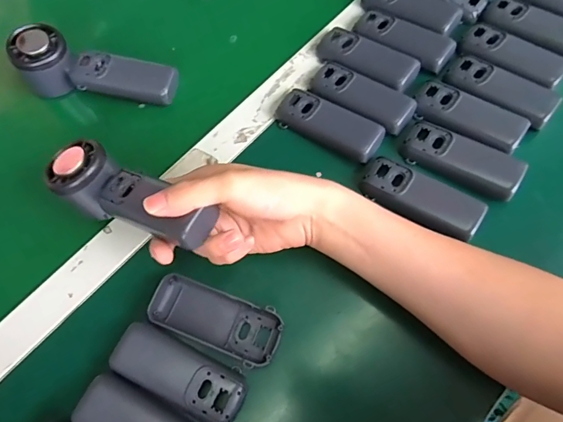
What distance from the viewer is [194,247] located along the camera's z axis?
1.017 feet

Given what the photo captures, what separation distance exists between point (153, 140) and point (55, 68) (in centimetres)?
18.3

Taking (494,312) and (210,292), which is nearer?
(494,312)

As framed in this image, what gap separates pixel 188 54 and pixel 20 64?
0.805 ft

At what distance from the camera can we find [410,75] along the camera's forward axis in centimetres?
42.3

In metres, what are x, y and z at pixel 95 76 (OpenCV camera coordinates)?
(-0.189, -0.137, 0.432)

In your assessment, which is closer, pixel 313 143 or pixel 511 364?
pixel 511 364

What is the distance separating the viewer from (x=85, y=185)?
0.359 meters

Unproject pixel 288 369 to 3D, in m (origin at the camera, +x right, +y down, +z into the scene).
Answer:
(0.011, 0.242, 0.656)

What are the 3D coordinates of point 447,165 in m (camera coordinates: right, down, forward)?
(0.150, -0.041, 0.386)

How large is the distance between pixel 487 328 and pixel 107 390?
279 mm

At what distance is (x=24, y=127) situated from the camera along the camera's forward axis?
2.906 feet

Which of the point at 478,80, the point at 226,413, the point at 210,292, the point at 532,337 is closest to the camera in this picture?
the point at 532,337

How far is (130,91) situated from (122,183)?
0.136 metres

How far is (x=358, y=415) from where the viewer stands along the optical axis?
63.5 cm

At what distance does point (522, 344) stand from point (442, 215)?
0.391 ft

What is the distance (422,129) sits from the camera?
0.403 metres

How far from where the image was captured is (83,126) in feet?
1.659

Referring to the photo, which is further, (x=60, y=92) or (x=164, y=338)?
(x=60, y=92)

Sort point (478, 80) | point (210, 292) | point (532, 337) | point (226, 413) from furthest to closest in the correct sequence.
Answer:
point (478, 80) > point (210, 292) > point (226, 413) > point (532, 337)

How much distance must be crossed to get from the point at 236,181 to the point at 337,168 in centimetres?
14.5

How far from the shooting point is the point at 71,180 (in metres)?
0.354

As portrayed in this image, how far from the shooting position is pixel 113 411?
315 millimetres
